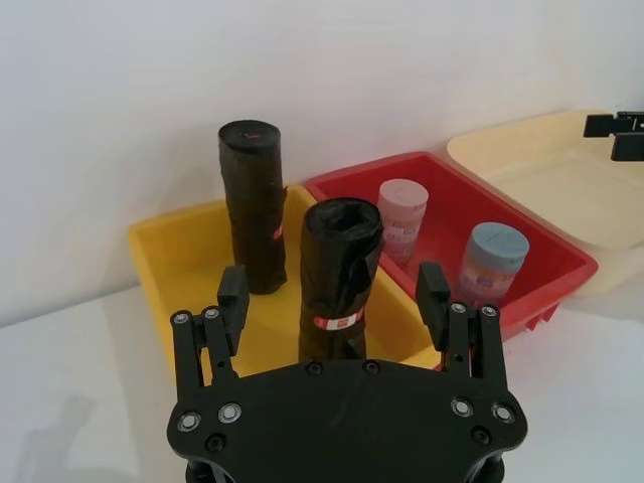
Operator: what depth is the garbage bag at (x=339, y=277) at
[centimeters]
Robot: 23.1
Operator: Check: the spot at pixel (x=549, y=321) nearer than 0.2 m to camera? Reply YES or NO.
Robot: NO
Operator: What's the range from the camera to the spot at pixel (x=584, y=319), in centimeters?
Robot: 41.0
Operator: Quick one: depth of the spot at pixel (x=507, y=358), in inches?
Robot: 14.5
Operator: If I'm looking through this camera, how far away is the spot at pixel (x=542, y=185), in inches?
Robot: 24.2
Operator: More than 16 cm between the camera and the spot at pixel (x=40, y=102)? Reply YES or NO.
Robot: YES
